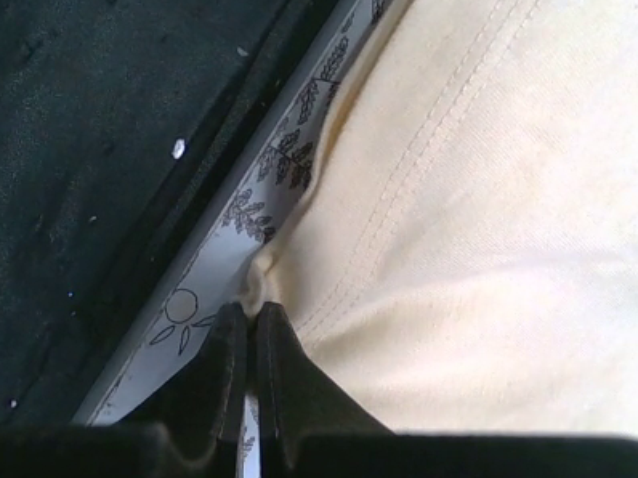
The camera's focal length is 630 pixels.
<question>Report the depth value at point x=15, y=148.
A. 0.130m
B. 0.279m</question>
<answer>A</answer>
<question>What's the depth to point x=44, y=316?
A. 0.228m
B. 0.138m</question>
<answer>B</answer>
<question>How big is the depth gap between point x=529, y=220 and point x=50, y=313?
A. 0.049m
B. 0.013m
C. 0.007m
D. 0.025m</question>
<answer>D</answer>
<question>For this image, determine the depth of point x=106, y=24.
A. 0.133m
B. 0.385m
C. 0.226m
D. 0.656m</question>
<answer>A</answer>
